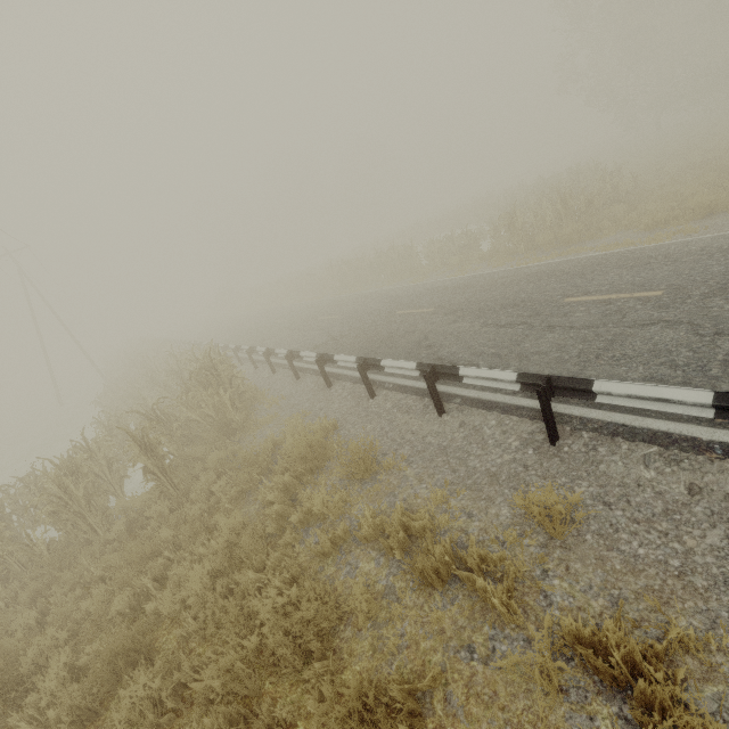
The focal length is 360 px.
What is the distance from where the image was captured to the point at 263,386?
482 inches

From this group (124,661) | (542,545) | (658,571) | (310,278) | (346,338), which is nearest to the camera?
(658,571)

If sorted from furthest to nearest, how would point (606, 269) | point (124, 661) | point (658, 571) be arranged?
point (606, 269), point (124, 661), point (658, 571)

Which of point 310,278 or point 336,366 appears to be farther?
point 310,278

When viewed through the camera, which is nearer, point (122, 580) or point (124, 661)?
point (124, 661)

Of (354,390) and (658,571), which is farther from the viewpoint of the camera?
(354,390)

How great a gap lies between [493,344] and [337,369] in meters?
4.43

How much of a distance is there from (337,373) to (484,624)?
24.4 feet

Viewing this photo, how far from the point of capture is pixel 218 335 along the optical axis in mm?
28016

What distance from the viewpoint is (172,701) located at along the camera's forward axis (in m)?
3.77

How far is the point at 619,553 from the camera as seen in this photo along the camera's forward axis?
3.31 m

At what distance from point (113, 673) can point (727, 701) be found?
5800 mm

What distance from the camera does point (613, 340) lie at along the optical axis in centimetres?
598

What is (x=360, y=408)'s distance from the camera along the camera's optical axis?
7.96 m

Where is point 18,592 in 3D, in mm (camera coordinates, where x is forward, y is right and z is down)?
(6297, -5972, 3945)

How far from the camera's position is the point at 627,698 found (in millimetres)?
2477

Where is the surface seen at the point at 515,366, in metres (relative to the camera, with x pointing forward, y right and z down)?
(6.54, 2.71, 0.03)

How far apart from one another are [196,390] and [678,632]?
414 inches

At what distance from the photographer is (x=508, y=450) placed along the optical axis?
198 inches

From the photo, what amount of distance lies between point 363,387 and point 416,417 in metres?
2.30

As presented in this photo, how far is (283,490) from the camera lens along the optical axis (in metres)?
6.02
